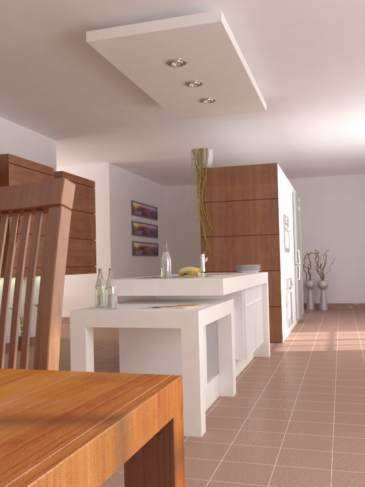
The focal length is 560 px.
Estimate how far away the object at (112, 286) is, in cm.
317.7
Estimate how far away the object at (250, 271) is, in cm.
529.0
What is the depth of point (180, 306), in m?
3.221
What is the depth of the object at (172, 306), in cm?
321.4
